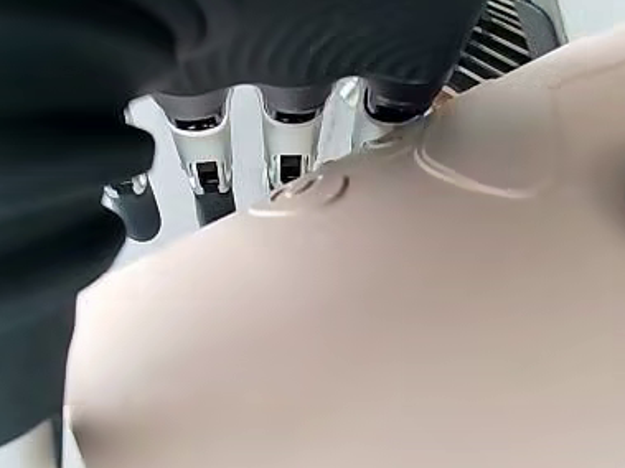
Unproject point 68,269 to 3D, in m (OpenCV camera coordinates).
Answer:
(-0.029, 0.004, 0.060)

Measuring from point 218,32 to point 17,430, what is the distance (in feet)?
0.190

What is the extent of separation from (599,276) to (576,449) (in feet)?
0.108

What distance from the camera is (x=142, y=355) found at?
93 mm

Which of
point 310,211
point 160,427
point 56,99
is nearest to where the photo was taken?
point 56,99

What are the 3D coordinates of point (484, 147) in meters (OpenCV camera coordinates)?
(0.034, -0.017, 0.111)

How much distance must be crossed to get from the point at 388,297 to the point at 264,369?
0.028 metres

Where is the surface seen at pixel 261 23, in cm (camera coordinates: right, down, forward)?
(-0.7, -2.8, 7.3)

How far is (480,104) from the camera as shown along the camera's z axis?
11.9 cm

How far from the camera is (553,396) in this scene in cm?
9.2

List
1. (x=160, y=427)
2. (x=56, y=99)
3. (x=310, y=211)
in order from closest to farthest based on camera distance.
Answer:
(x=56, y=99) → (x=160, y=427) → (x=310, y=211)

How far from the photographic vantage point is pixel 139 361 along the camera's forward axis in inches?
3.64

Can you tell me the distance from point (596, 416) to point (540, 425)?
0.011m

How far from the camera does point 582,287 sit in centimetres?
10.2

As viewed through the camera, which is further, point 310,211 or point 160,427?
point 310,211

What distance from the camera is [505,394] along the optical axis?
9.2 cm

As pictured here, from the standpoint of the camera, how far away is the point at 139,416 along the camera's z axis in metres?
0.089

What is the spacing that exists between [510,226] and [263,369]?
0.183 ft

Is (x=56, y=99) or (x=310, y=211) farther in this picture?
(x=310, y=211)

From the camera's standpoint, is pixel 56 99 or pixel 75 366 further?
pixel 75 366

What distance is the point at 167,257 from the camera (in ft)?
0.354

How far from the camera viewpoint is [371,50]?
8.3 cm
